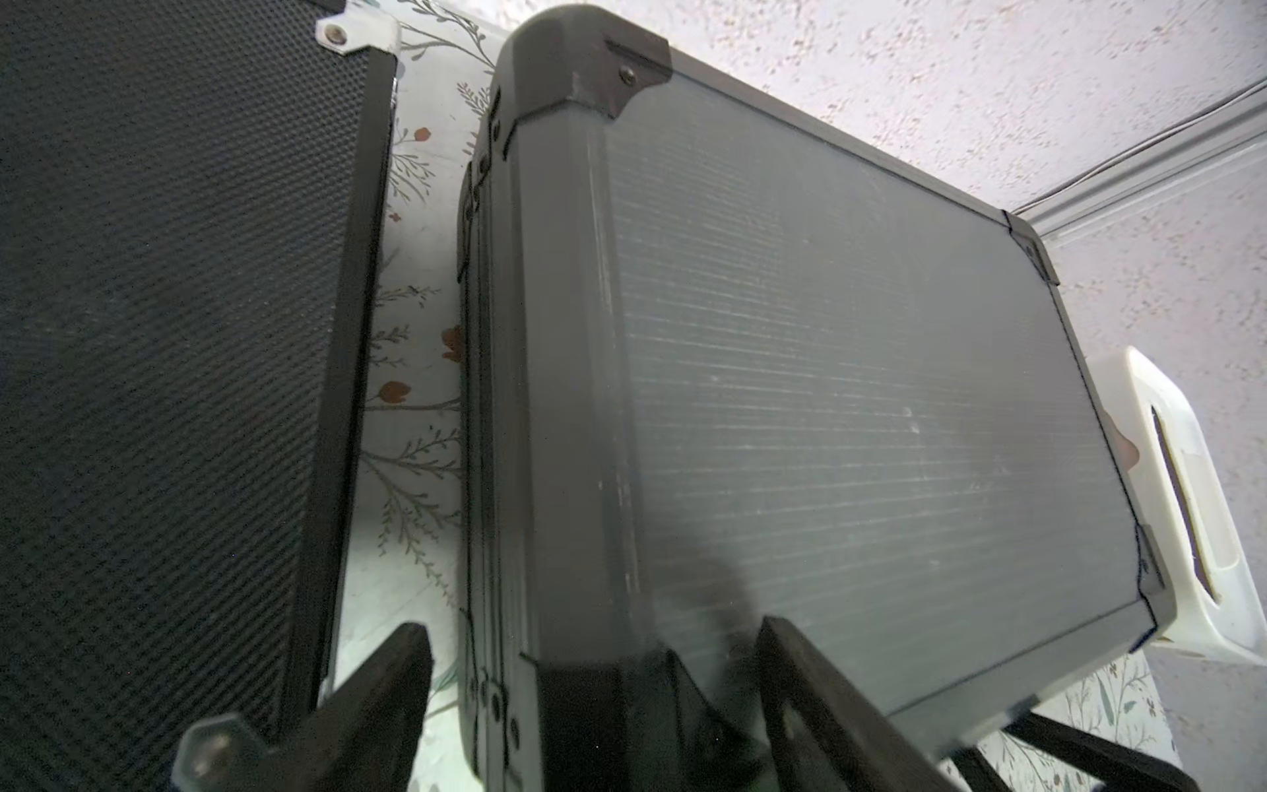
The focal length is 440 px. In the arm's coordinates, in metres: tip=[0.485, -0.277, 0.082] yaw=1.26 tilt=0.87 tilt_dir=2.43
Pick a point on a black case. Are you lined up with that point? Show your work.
Black case: at (785, 416)
Going straight down, the gripper lands at: (603, 642)
Gap right in the picture ~ 0.044 m
Gap up in the picture ~ 0.048 m
Picture right, in the arm's axes = (cos(yaw), sin(yaw)) = (cos(1.26), sin(1.26)) = (0.306, 0.952)
Picture up, in the arm's axes = (-sin(yaw), cos(yaw)) = (-0.952, 0.306)
Move = gap right * picture right + gap up * picture up = 0.044 * (0.306, 0.952) + 0.048 * (-0.952, 0.306) = (-0.032, 0.057) m
Goal = tip + move = (0.485, -0.277) + (-0.032, 0.057) = (0.453, -0.220) m
Distance to move = sqrt((-0.032)**2 + 0.057**2) = 0.065 m
Lined up (within 0.02 m)? 0.065 >= 0.02, so no
